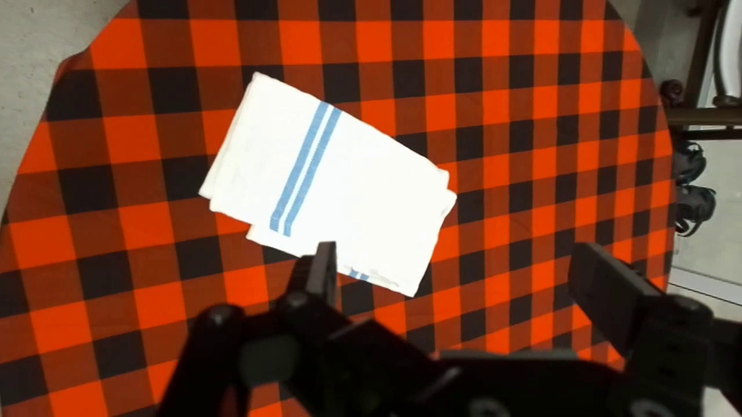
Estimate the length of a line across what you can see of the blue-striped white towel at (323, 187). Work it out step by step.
Physical size ≈ 26.4 cm
Edge pixels: (223, 141), (437, 240)
Size in the image = sqrt((437 - 223)^2 + (240 - 141)^2) = 236 px
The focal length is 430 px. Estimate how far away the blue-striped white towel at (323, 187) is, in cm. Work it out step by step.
Distance from the camera = focal length * physical size / size in the image = 430 * 26.4 / 236 = 48.1 cm
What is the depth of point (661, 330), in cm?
9.8
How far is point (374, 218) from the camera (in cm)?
47.4
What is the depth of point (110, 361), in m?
0.397
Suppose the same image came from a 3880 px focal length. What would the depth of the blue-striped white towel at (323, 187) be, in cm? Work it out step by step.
Distance from the camera = focal length * physical size / size in the image = 3880 * 26.4 / 236 = 434.0 cm
